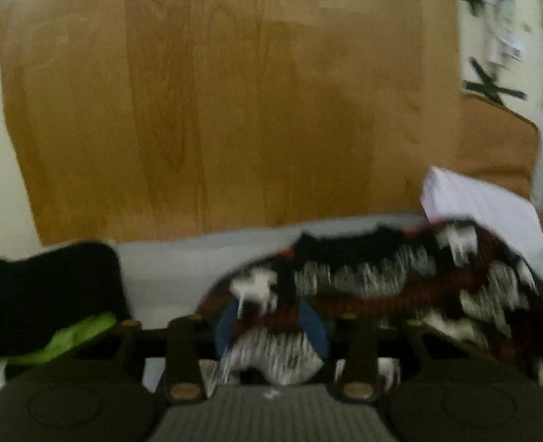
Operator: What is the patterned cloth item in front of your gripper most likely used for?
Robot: It looks like a garment, which is normally used for wearing.
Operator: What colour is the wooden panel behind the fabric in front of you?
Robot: The wooden panel is a golden brown.
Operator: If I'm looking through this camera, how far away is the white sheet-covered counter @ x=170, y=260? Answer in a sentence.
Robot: Seen from the camera, the white sheet-covered counter @ x=170, y=260 lies at a depth of 358 millimeters.
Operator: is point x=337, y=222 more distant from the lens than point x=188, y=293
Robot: yes
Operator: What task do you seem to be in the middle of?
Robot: I seem to be handling or folding clothes and fabric laid out on a flat surface.
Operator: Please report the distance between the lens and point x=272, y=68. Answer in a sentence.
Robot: The camera depth at point x=272, y=68 is 391 millimeters.
